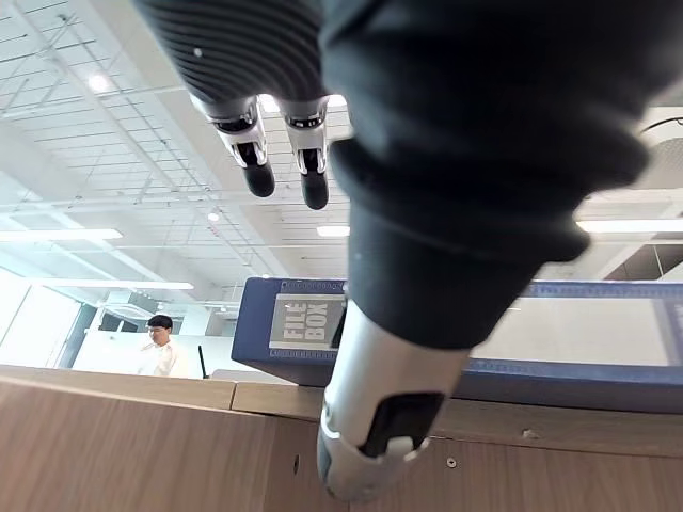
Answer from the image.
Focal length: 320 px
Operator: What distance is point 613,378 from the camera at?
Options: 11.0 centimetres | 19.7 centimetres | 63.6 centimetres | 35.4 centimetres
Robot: 11.0 centimetres
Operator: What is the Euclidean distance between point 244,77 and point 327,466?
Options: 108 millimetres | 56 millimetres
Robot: 108 millimetres
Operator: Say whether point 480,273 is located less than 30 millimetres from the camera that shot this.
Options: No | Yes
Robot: No
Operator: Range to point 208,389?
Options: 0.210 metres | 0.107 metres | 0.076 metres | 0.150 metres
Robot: 0.210 metres
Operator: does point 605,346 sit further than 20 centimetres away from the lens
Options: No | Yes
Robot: No
